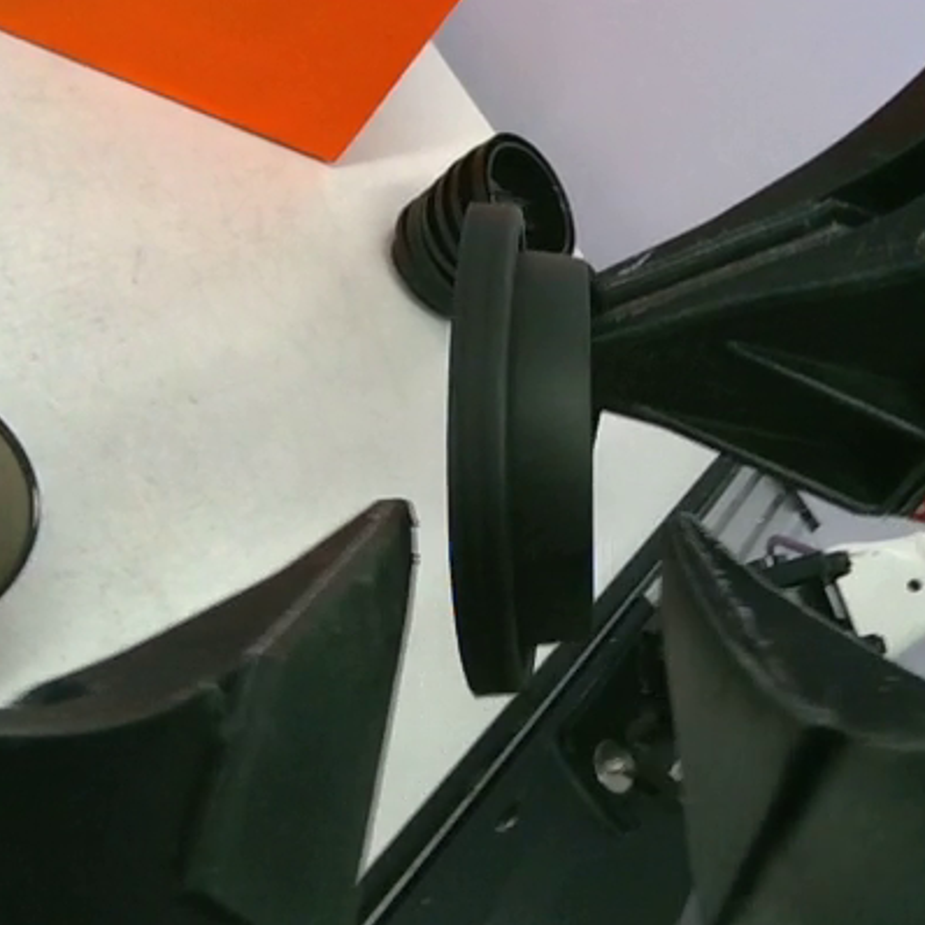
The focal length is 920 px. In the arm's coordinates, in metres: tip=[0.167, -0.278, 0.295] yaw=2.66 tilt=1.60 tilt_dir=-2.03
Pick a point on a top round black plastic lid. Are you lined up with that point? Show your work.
Top round black plastic lid: pixel (519, 433)
Spot straight below the gripper: (534, 526)
Offset right in the image ≈ -0.015 m
Offset up in the image ≈ 0.002 m
Image right, in the arm's axes = (cos(yaw), sin(yaw)) = (cos(2.66), sin(2.66)) = (-0.886, 0.463)
Image up, in the arm's axes = (-sin(yaw), cos(yaw)) = (-0.463, -0.886)
Move = offset right × image right + offset up × image up = -0.015 × (-0.886, 0.463) + 0.002 × (-0.463, -0.886) = (0.012, -0.009) m
Target = tip + move = (0.167, -0.278) + (0.012, -0.009) = (0.179, -0.287) m
Length of the move = √(0.012² + (-0.009)²) = 0.015 m
Lined up (within 0.02 m)? 0.015 < 0.02, so yes
